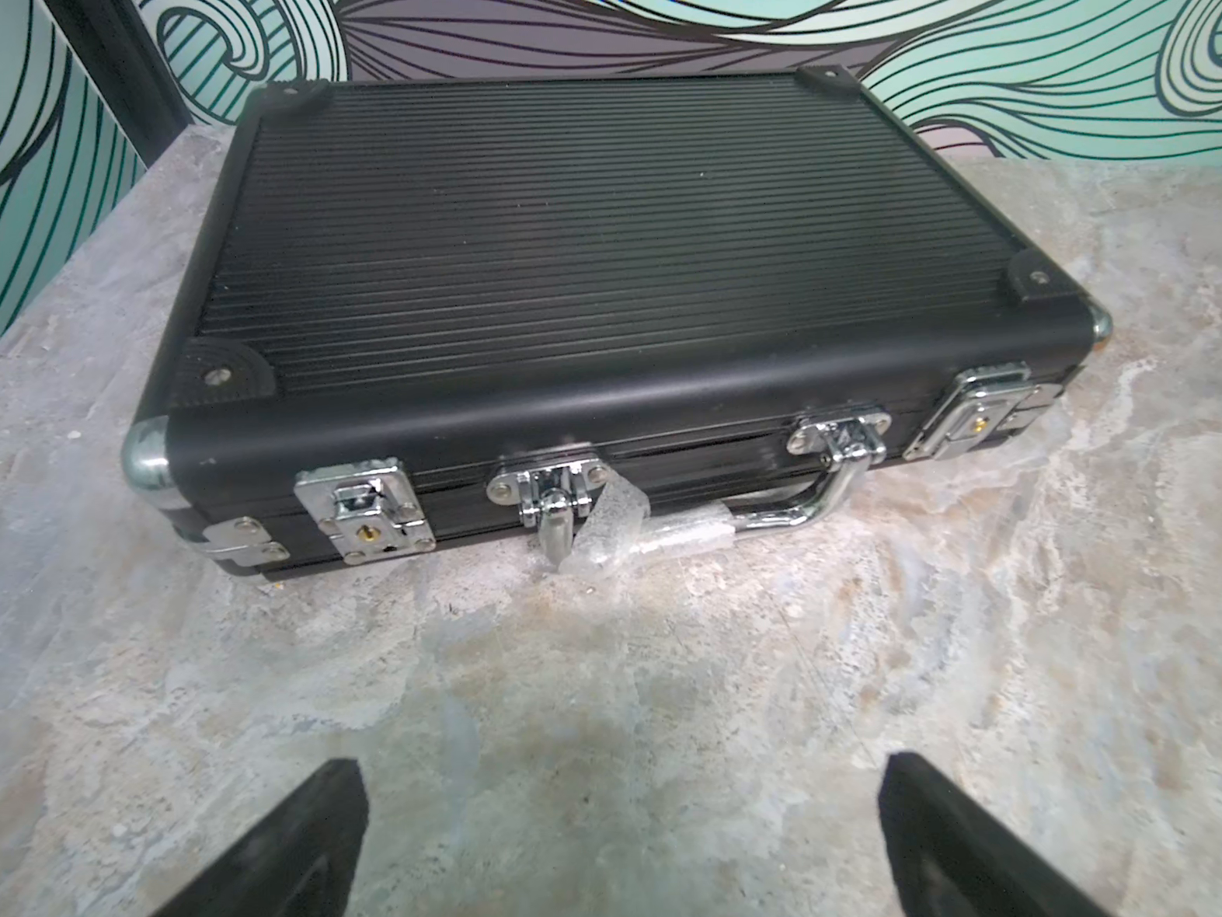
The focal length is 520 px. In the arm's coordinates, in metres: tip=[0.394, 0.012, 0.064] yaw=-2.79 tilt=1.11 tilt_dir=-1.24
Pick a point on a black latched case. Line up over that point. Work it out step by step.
Black latched case: pixel (503, 280)
Spot straight below the gripper: (612, 811)
Error right in the image ≈ -0.037 m
Error up in the image ≈ 0.131 m
Image right, in the arm's axes = (cos(yaw), sin(yaw)) = (cos(-2.79), sin(-2.79)) = (-0.939, -0.344)
Image up, in the arm's axes = (-sin(yaw), cos(yaw)) = (0.344, -0.939)
Move = error right * image right + error up * image up = -0.037 * (-0.939, -0.344) + 0.131 * (0.344, -0.939) = (0.080, -0.110) m
Goal = tip + move = (0.394, 0.012) + (0.080, -0.110) = (0.474, -0.098) m
Length of the move = sqrt(0.080^2 + (-0.110)^2) = 0.136 m
Lined up before the move (within 0.02 m)? 0.136 >= 0.02, so no
